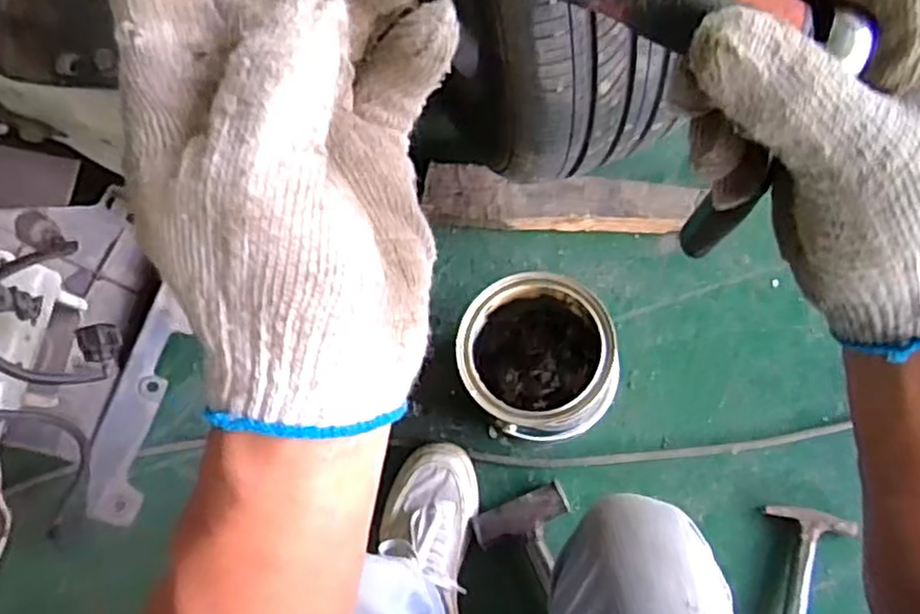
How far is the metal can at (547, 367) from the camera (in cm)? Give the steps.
Edges: (539, 272), (539, 443)
Real size ≈ 19.0 cm
Size in the image = 443 - 272 = 171 px
Focal length ≈ 720 px
Depth = focal length · real size / size in the image = 720 · 19.0 / 171 = 80.0 cm
